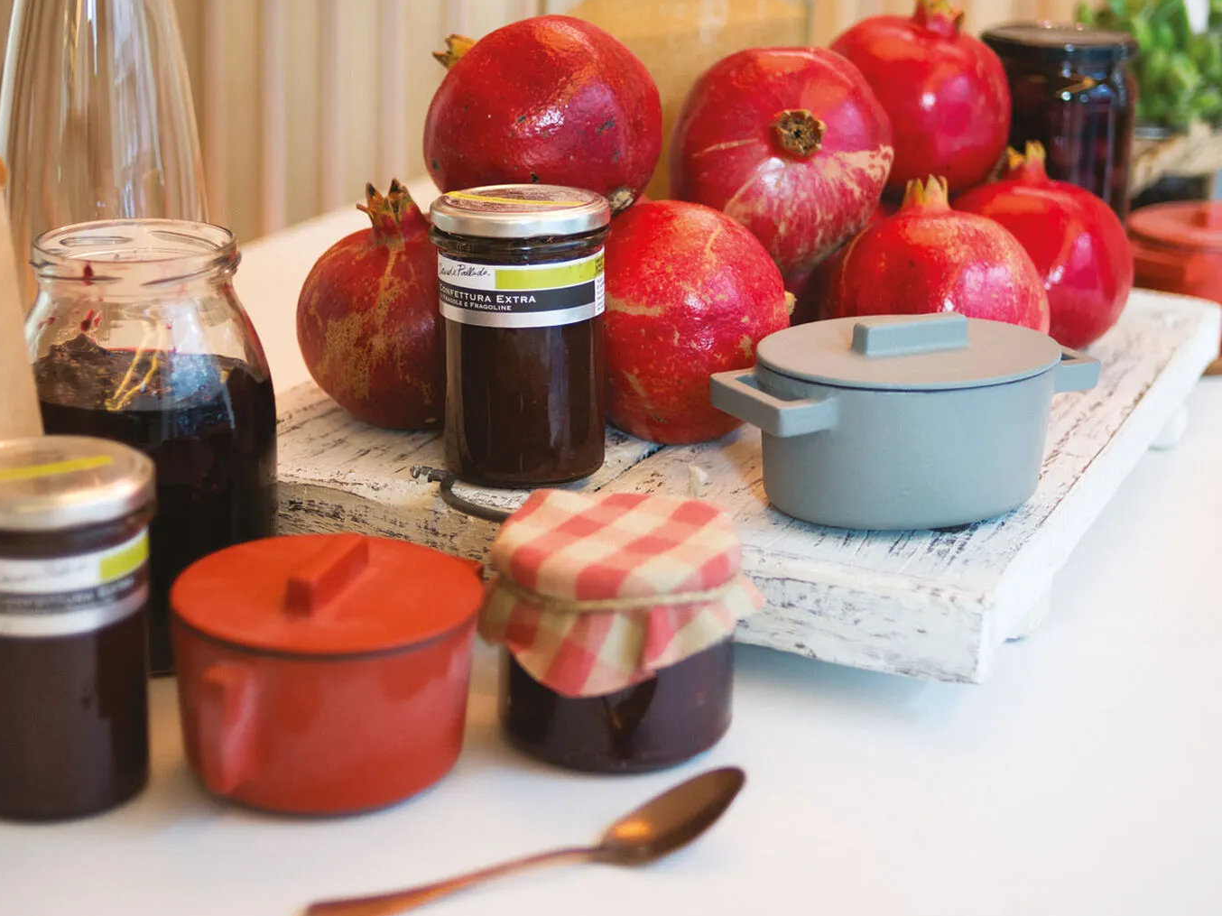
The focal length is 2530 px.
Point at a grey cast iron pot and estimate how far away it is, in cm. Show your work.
Location: (902, 417)
Edges: (717, 406), (1096, 383)
Apparent span = √((1096 − 717)² + (406 − 383)²) = 380 px
Actual span ≈ 14.2 cm
Depth = focal length × actual span / apparent span = 2530 × 14.2 / 380 = 94.5 cm
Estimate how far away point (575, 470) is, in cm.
99.8
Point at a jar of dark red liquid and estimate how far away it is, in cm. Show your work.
Location: (160, 381)
Edges: (107, 226), (168, 671)
Apparent span = √((168 − 107)² + (671 − 226)²) = 449 px
Actual span ≈ 16.5 cm
Depth = focal length × actual span / apparent span = 2530 × 16.5 / 449 = 93.0 cm
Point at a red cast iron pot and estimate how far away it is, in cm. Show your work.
Location: (323, 670)
Edges: (181, 696), (473, 638)
Apparent span = √((473 − 181)² + (696 − 638)²) = 298 px
Actual span ≈ 9.8 cm
Depth = focal length × actual span / apparent span = 2530 × 9.8 / 298 = 83.2 cm
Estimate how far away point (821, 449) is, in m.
0.950
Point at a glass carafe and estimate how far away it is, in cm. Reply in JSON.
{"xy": [95, 32], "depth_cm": 106.5}
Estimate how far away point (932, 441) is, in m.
0.943
